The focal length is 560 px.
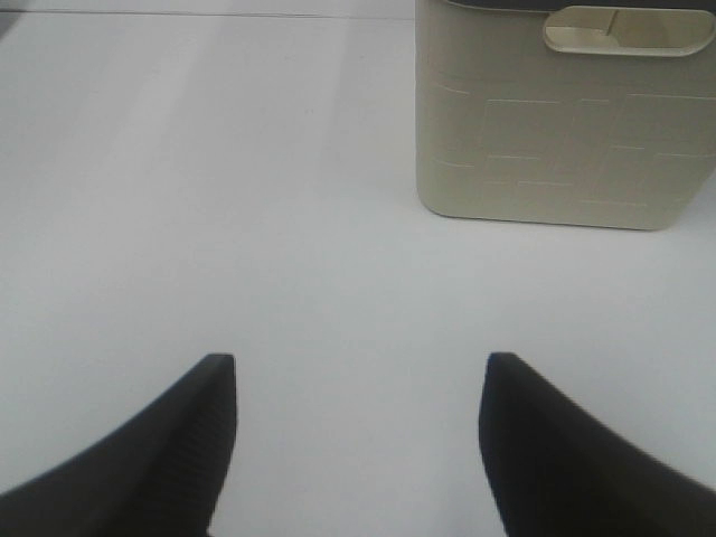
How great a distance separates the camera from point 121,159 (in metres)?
0.52

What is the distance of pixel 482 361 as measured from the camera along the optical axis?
397 millimetres

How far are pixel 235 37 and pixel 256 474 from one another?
0.50m

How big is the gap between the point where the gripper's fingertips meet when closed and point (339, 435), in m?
0.26

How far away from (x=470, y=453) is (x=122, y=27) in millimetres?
608

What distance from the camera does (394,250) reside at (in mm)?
461

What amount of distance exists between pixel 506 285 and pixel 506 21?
199 millimetres

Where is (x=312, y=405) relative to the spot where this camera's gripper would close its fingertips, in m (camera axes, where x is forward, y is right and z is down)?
(0.256, -0.031, 0.074)

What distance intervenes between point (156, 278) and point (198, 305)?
0.04m

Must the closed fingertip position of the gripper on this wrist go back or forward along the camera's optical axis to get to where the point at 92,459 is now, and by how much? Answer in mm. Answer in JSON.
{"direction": "back", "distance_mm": 42}

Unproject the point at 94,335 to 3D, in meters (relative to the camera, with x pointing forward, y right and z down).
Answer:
(0.405, -0.189, 0.062)

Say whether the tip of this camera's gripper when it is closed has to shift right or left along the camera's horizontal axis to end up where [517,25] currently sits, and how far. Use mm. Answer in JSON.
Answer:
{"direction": "right", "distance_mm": 91}

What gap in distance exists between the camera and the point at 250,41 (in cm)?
65.0

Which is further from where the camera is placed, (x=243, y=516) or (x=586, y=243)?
(x=586, y=243)

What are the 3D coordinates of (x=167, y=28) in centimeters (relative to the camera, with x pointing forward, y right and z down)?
(66.7, -22.6, -26.1)

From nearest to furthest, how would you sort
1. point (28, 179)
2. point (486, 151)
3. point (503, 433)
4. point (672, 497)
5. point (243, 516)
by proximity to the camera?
1. point (672, 497)
2. point (503, 433)
3. point (243, 516)
4. point (486, 151)
5. point (28, 179)

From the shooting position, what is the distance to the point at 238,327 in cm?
41.2

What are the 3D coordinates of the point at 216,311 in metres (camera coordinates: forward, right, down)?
(0.419, -0.106, 0.047)

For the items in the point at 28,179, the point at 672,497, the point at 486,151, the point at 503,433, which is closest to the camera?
the point at 672,497

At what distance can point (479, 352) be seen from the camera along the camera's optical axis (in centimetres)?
40.2

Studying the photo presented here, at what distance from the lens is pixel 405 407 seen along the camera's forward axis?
37.6cm

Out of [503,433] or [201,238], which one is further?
[201,238]

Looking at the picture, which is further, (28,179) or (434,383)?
(28,179)

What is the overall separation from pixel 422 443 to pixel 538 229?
213 millimetres

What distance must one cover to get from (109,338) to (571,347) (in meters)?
0.33

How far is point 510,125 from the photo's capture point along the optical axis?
15.23 inches

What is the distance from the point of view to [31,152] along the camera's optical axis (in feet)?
1.73
